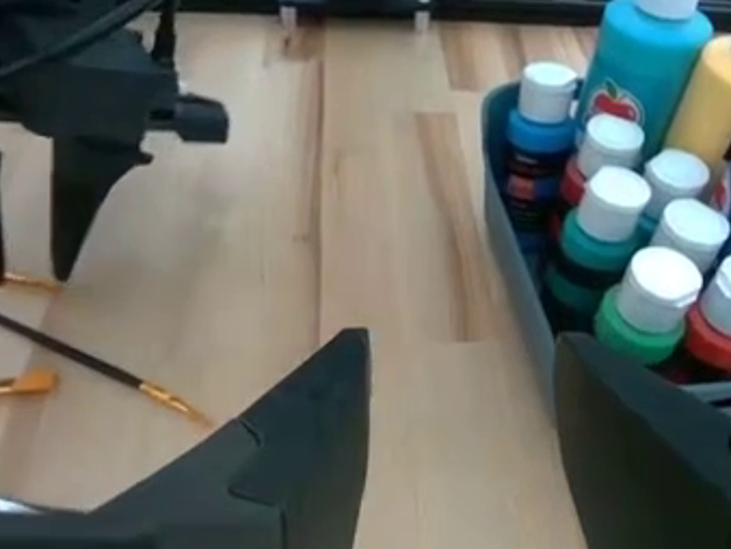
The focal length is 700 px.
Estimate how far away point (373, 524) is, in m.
0.29
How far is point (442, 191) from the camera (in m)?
0.44
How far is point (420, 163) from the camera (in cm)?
45.7
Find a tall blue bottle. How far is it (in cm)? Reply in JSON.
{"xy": [656, 31], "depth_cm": 31.0}
